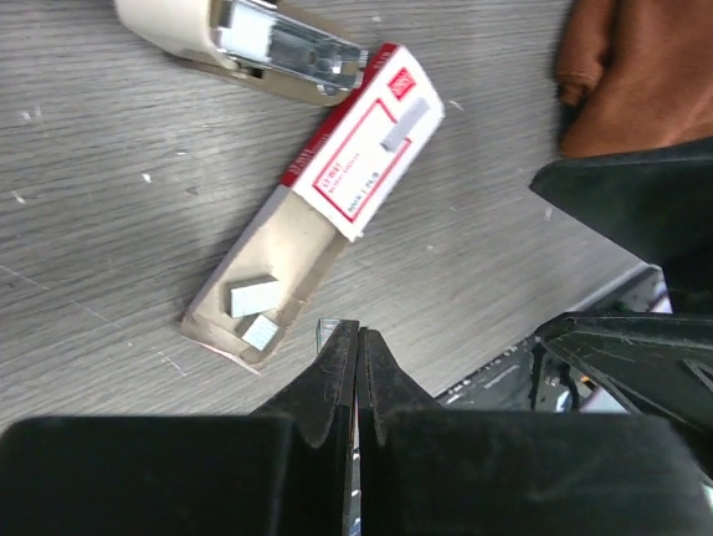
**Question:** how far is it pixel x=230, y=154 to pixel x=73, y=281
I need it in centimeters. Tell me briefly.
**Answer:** About 6.4 centimetres, straight-line.

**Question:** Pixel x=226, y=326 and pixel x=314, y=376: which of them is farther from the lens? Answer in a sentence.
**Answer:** Pixel x=226, y=326 is further away.

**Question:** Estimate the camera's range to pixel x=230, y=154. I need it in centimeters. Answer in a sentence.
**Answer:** I'd say 16.8 centimetres.

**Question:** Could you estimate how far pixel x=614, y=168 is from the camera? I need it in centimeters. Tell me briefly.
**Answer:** Somewhere near 16.7 centimetres.

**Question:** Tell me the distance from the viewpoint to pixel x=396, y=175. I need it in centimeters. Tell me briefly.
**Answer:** Looks like 20.3 centimetres.

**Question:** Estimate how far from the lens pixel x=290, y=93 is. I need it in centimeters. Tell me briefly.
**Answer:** 16.7 centimetres, roughly.

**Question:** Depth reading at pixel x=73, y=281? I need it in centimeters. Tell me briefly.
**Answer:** Estimated at 15.0 centimetres.

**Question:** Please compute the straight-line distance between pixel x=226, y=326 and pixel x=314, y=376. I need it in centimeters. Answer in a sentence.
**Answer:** It's about 10.0 centimetres.

